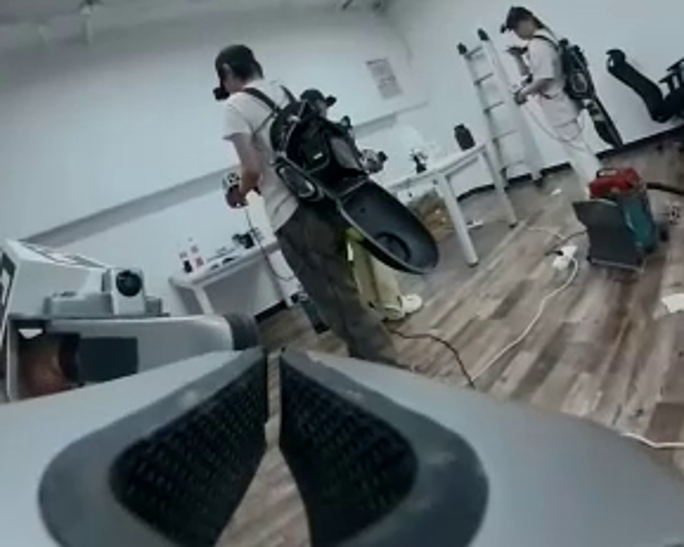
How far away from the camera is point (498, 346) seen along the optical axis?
163.8 cm

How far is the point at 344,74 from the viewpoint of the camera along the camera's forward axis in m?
3.774

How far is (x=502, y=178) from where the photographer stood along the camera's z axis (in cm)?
423.3

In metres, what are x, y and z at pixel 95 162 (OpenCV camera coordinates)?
(-2.023, -0.835, 2.392)

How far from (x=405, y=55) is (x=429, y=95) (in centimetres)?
67.7

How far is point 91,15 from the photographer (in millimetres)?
1797

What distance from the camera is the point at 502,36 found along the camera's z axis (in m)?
3.343

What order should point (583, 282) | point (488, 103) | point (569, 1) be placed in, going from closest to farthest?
point (583, 282) < point (569, 1) < point (488, 103)

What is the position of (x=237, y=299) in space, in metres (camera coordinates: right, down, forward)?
(-0.931, 0.258, 3.196)

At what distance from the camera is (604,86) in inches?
114.51

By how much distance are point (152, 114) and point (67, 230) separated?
1257 millimetres

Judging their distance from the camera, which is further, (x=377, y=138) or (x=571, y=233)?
(x=377, y=138)

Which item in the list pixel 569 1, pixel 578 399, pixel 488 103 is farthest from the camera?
pixel 488 103

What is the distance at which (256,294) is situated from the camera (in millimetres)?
3298

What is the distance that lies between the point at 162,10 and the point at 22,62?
140.2cm

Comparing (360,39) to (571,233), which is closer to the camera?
(571,233)

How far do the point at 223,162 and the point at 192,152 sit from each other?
0.997 ft

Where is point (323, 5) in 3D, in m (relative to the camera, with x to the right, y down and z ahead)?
(-0.128, -3.250, 3.574)

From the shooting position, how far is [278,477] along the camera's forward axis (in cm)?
138.6

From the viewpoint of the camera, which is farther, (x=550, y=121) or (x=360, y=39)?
(x=360, y=39)

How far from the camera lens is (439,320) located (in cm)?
213.3

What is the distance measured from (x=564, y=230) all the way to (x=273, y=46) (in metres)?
3.242

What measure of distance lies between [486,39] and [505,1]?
481mm
